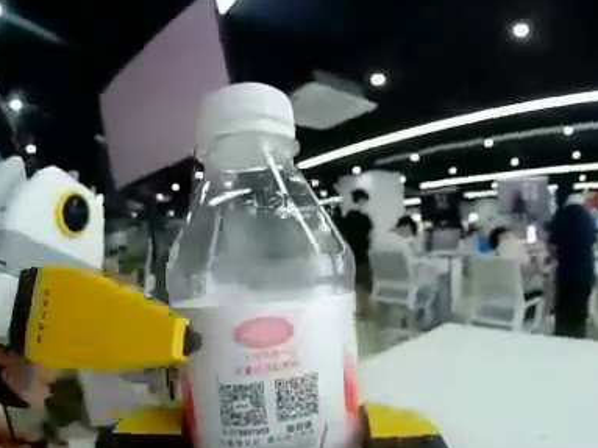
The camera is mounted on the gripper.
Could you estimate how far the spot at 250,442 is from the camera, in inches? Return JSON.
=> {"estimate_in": 2.7}
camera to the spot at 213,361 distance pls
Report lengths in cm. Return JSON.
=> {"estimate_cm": 7.4}
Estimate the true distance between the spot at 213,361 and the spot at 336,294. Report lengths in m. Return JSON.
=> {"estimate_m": 0.036}
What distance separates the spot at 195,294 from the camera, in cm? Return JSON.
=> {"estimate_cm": 8.0}
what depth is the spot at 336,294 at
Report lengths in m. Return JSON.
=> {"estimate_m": 0.085}
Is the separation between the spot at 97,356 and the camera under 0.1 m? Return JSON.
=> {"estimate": true}
